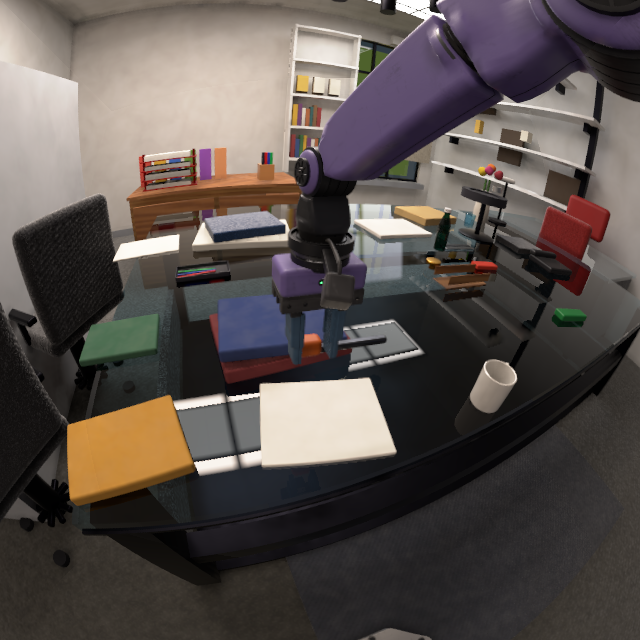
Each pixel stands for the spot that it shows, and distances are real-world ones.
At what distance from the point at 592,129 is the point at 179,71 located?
446.5 centimetres

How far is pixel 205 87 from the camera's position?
9.008 ft

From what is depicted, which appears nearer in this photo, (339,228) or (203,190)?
(339,228)

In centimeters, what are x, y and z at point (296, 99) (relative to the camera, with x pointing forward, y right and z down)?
(302.3, -28.0, -262.8)

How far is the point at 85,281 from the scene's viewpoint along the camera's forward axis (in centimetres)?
98.0

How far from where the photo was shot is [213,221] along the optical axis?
1.207m

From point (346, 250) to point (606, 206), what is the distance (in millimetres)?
3441

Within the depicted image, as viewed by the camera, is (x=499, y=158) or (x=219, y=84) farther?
(x=499, y=158)

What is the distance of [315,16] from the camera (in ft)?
8.356

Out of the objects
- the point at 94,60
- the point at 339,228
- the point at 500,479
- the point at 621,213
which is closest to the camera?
the point at 339,228

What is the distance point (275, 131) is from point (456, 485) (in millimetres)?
3996

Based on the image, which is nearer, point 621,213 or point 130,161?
point 621,213

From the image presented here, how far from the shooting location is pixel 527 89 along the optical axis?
10.0cm

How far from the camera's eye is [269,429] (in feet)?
1.607

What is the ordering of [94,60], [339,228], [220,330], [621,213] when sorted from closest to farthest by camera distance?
[339,228] < [220,330] < [621,213] < [94,60]

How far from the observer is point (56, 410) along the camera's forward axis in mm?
605

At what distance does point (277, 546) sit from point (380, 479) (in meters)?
0.419

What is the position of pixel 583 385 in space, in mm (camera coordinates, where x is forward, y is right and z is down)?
(1116, 1309, 325)

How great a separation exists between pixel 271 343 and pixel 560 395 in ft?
4.273

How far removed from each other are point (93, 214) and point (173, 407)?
977mm

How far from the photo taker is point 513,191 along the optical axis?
3070 mm

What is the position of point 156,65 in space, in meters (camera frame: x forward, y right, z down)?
(2.353, -1.896, -2.952)

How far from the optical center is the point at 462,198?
392.8cm
